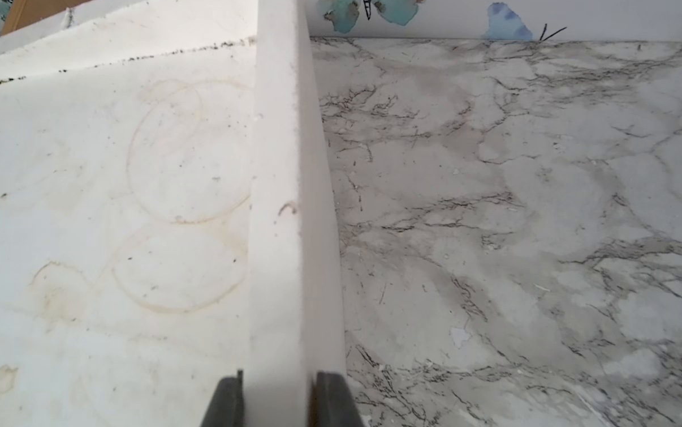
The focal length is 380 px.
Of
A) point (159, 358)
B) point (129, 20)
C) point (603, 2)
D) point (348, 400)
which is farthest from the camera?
point (603, 2)

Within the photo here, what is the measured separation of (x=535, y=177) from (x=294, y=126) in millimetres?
346

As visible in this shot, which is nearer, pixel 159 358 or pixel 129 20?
pixel 159 358

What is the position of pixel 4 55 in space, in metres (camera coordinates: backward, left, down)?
(-0.160, 0.170, -0.075)

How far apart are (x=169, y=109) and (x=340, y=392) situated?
12.1cm

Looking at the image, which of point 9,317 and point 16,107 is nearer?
point 9,317

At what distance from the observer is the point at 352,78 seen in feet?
1.481

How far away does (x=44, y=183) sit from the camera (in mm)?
145

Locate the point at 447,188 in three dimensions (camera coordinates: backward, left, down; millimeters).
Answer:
(-397, -98, -25)

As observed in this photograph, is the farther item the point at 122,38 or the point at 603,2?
the point at 603,2

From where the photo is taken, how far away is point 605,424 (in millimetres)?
330

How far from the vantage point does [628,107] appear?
1.371ft

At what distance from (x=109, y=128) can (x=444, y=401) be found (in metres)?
0.310

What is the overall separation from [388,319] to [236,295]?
25.4 cm

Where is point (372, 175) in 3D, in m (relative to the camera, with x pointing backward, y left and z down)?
(-0.405, -0.029, -0.038)

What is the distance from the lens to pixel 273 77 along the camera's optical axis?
0.374ft

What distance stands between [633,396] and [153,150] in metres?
0.373

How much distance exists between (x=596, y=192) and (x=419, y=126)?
161mm

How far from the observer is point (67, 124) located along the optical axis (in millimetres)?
154

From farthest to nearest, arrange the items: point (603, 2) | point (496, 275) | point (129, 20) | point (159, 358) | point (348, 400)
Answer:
point (603, 2) → point (496, 275) → point (129, 20) → point (159, 358) → point (348, 400)

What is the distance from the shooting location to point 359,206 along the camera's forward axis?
0.394m

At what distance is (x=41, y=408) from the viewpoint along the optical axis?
0.114m

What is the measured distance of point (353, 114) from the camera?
433 millimetres
